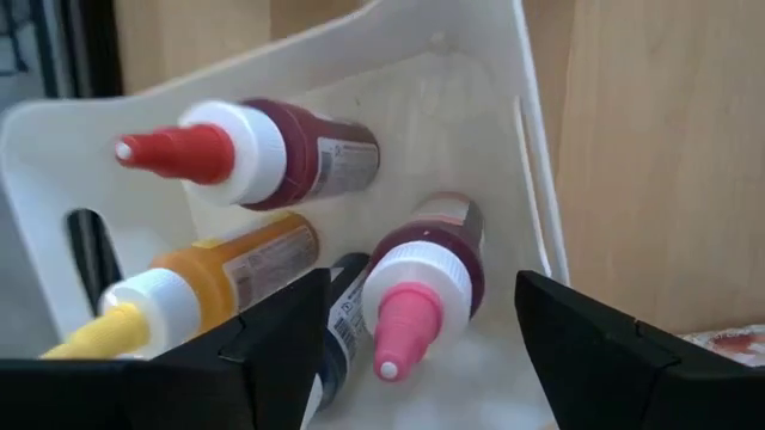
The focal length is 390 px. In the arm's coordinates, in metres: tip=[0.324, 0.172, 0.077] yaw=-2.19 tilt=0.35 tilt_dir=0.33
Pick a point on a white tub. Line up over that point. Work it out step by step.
White tub: pixel (479, 108)
Where the gripper would land: (421, 286)
Offset right in the image: about 0.010 m
Offset up in the image: about 0.059 m
Image right, in the arm's axes = (cos(yaw), sin(yaw)) = (cos(-2.19), sin(-2.19)) = (-0.580, -0.814)
Image up, in the arm's axes = (-sin(yaw), cos(yaw)) = (0.814, -0.580)
Move = offset right * image right + offset up * image up = 0.010 * (-0.580, -0.814) + 0.059 * (0.814, -0.580) = (0.042, -0.042) m
Goal = tip + move = (0.324, 0.172) + (0.042, -0.042) = (0.366, 0.130) m
Length of the move = sqrt(0.042^2 + (-0.042)^2) = 0.059 m
Lined up already (within 0.02 m)? 0.059 >= 0.02, so no
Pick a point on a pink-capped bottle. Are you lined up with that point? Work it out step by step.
Pink-capped bottle: pixel (417, 287)
Where the gripper would land: (421, 286)
Offset right in the image: about 0.003 m
Offset up in the image: about 0.006 m
Image right, in the arm's axes = (cos(yaw), sin(yaw)) = (cos(-2.19), sin(-2.19)) = (-0.580, -0.814)
Image up, in the arm's axes = (-sin(yaw), cos(yaw)) = (0.814, -0.580)
Move = offset right * image right + offset up * image up = 0.003 * (-0.580, -0.814) + 0.006 * (0.814, -0.580) = (0.003, -0.006) m
Goal = tip + move = (0.324, 0.172) + (0.003, -0.006) = (0.327, 0.166) m
Length of the move = sqrt(0.003^2 + (-0.006)^2) = 0.007 m
Lined up (within 0.02 m)? 0.007 < 0.02, so yes
